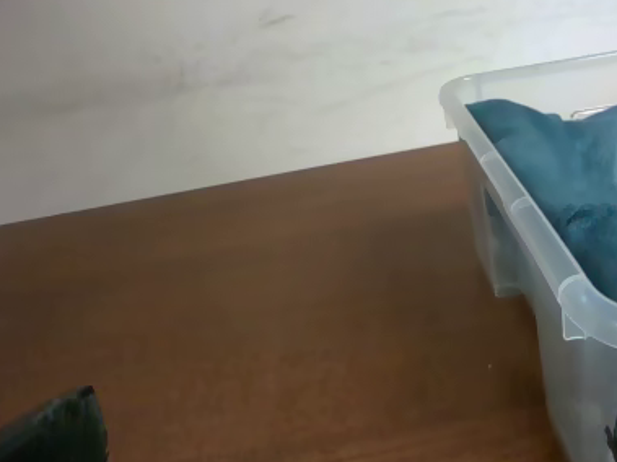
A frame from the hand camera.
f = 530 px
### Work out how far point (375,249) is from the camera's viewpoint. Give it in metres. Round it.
0.46 m.

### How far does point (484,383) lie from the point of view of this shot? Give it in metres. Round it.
0.31 m.

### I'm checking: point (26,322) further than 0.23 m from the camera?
Yes.

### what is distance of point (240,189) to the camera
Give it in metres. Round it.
0.63 m.

